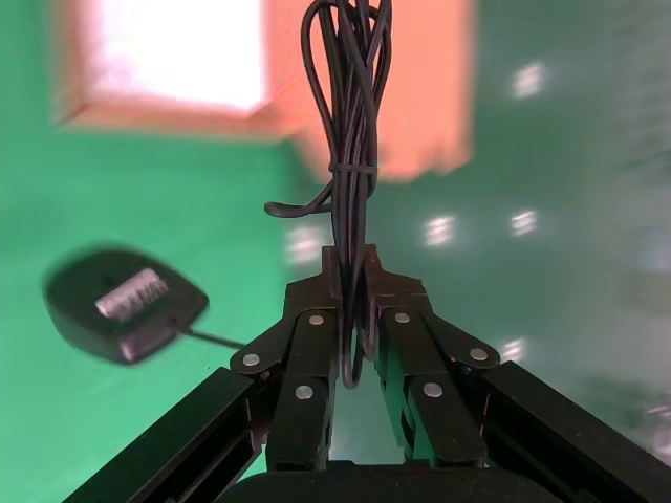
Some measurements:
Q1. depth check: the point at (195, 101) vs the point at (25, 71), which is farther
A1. The point at (195, 101).

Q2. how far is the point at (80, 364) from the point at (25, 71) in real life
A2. 226 millimeters.

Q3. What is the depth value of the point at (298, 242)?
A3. 508 millimeters.

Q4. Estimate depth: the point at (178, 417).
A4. 83 millimeters.

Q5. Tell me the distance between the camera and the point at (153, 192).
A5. 393 millimeters.

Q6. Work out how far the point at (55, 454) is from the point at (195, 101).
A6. 318 millimeters.

